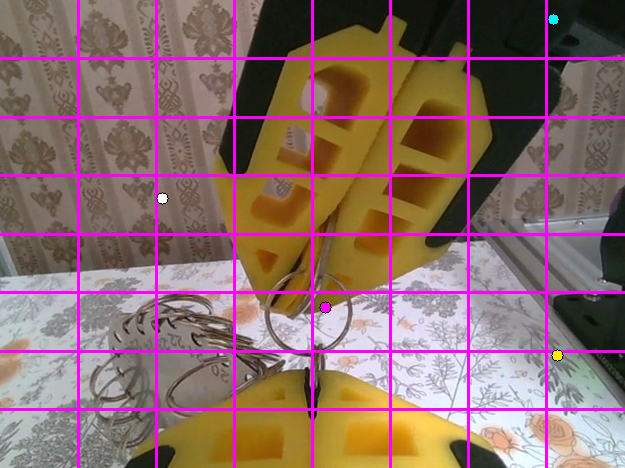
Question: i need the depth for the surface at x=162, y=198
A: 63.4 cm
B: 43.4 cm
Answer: A

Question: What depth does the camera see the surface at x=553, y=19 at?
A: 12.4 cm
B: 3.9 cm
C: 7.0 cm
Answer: C

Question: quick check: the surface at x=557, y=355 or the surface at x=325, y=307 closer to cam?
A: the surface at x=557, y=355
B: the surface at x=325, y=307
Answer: B

